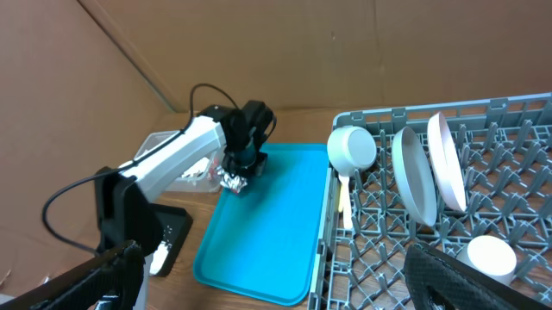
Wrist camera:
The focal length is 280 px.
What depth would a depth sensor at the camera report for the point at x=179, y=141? 47.1 cm.
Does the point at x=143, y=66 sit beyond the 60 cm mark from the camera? Yes.
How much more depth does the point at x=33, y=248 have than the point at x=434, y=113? 20.7 cm.
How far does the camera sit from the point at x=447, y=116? 62.6 cm.
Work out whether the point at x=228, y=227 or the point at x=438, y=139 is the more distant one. The point at x=228, y=227.
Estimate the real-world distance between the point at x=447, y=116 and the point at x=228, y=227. 59.3 cm.
